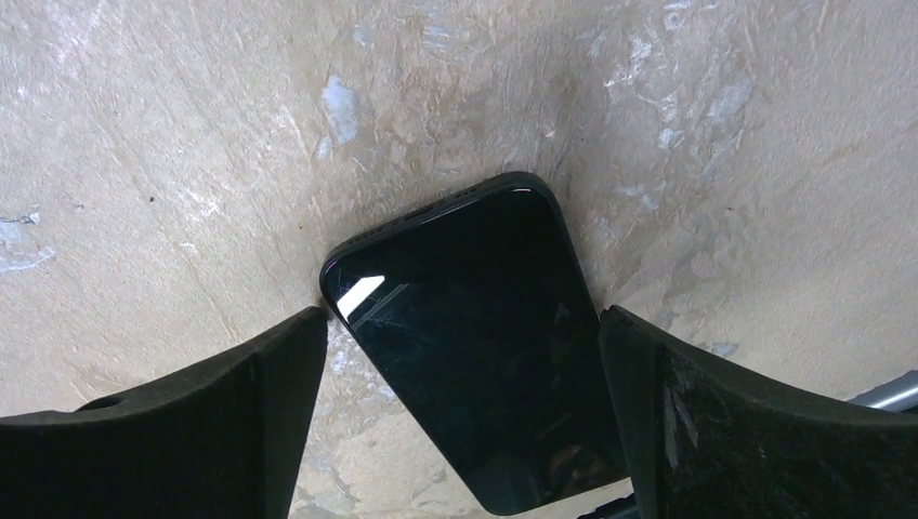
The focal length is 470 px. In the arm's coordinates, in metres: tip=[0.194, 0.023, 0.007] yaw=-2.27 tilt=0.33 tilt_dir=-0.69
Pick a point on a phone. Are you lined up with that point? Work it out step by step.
Phone: pixel (454, 287)
Going straight down, the gripper lands at: (462, 315)
Error right in the image: about -0.002 m
Error up in the image: about 0.014 m
Image right, in the arm's axes = (cos(yaw), sin(yaw)) = (cos(-2.27), sin(-2.27)) = (-0.644, -0.765)
Image up, in the arm's axes = (-sin(yaw), cos(yaw)) = (0.765, -0.644)
Move = error right * image right + error up * image up = -0.002 * (-0.644, -0.765) + 0.014 * (0.765, -0.644) = (0.012, -0.007) m
New position = tip + move = (0.194, 0.023) + (0.012, -0.007) = (0.206, 0.016) m
Distance to move = sqrt(0.012^2 + (-0.007)^2) = 0.014 m
Lined up (within 0.02 m)? 0.014 < 0.02, so yes
